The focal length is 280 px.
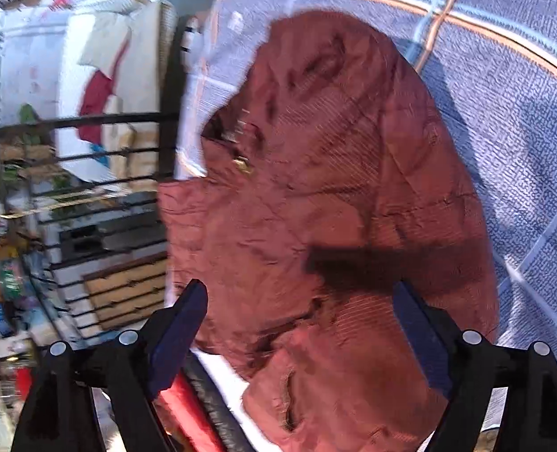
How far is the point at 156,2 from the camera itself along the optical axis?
0.86 m

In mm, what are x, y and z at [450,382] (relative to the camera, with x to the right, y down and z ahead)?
(50, 48, 60)

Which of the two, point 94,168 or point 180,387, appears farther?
point 94,168

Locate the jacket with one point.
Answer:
(336, 208)

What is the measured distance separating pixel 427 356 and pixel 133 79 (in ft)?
4.86

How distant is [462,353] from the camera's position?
6.6cm

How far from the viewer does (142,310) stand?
135.1 centimetres

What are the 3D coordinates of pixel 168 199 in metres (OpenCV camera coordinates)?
(-0.176, -0.040, 0.412)

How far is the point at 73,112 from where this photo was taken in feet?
3.93

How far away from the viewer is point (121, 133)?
1209mm

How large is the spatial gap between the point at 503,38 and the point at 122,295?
5.077 feet

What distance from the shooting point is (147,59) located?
100.2 centimetres

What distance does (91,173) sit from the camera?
1454 mm

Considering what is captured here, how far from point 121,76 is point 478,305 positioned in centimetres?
159.8

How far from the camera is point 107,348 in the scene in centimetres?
7.1

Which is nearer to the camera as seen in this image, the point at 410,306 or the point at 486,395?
the point at 486,395

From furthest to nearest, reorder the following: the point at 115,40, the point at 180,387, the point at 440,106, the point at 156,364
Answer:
the point at 115,40
the point at 180,387
the point at 440,106
the point at 156,364

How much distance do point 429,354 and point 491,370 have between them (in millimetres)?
27

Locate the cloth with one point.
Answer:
(546,96)
